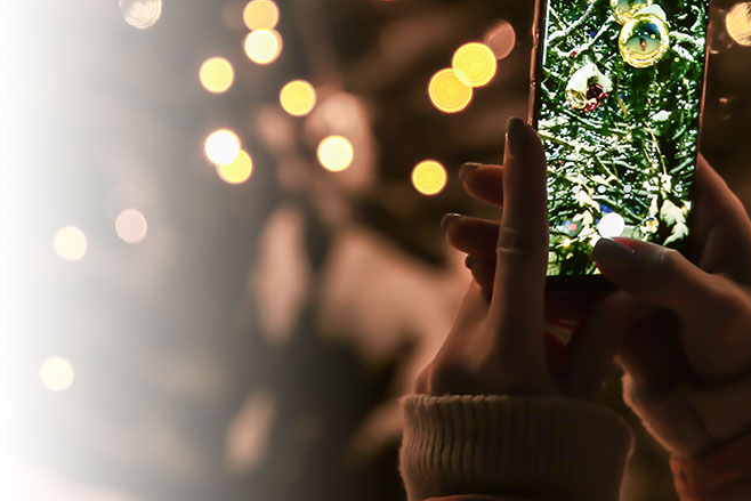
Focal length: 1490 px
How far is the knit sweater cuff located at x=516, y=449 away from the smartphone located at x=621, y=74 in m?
0.18
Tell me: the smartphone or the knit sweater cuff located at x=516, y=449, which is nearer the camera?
knit sweater cuff
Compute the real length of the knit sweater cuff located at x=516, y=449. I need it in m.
0.08
